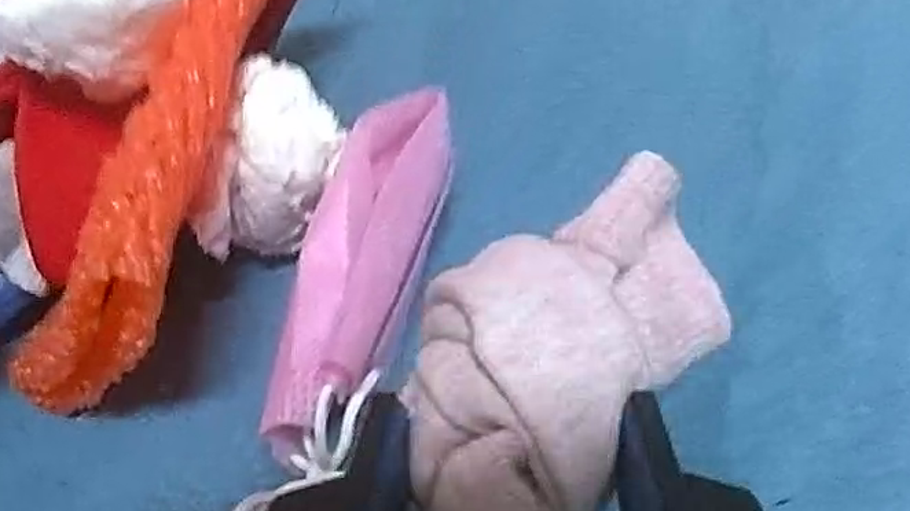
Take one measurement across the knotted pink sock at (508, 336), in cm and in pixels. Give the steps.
Real size ≈ 3.4 cm
Edges: (433, 282), (620, 418)
Size in the image = √((620 − 433)² + (418 − 282)²) = 231 px
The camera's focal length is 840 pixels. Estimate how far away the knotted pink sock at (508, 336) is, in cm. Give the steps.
Distance from the camera = focal length × real size ÷ size in the image = 840 × 3.4 ÷ 231 = 12.4 cm
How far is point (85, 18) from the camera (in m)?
0.170
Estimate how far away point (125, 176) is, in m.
0.150
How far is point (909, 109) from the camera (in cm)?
24.2
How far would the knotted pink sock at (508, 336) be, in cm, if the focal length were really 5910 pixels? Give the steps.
Distance from the camera = focal length × real size ÷ size in the image = 5910 × 3.4 ÷ 231 = 87.0 cm
